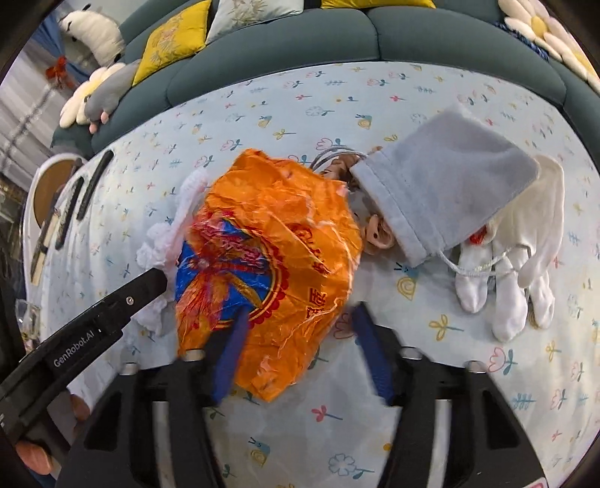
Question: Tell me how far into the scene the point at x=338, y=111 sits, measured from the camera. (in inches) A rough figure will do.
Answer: 7

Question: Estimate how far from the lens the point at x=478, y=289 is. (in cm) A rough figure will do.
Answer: 10

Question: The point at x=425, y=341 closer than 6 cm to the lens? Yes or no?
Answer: no

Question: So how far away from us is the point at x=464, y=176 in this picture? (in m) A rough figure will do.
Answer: 0.10

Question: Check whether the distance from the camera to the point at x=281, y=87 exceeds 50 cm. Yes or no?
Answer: no

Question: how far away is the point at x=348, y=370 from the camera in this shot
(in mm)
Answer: 111

